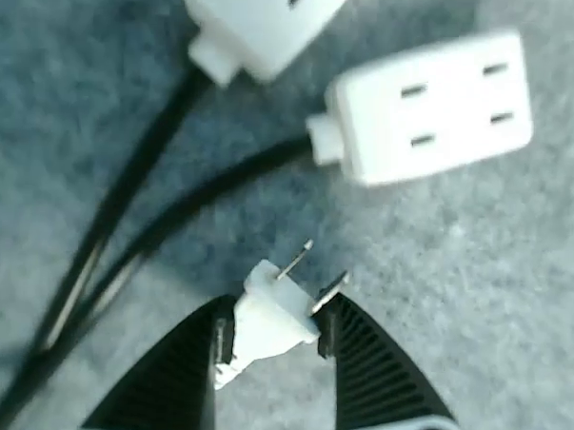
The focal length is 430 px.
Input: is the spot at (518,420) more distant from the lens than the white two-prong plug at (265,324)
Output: yes
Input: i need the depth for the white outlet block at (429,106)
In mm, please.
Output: 109 mm
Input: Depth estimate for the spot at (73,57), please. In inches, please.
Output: 4.5 in
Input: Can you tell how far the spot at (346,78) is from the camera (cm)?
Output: 10.8 cm
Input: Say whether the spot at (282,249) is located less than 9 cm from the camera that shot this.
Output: no
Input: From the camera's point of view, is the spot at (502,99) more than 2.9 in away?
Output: yes
